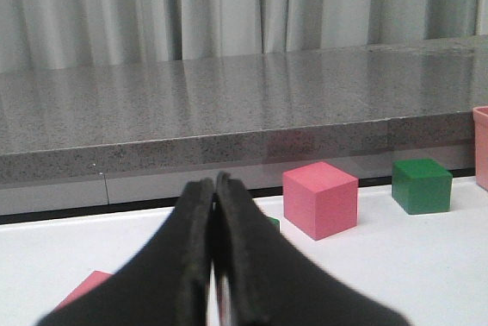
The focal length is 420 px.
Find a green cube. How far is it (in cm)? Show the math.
Pixel: (422, 183)
Edges: (422, 159), (422, 213)
Apparent size = 213 - 159 = 54 px
Physical size ~ 6.6 cm
Depth = focal length * physical size / apparent size = 420 * 6.6 / 54 = 51.3 cm
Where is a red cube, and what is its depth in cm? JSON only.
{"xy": [320, 193], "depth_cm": 45.3}
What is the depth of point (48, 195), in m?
0.55
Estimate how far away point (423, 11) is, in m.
1.18
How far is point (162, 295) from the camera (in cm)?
6.3
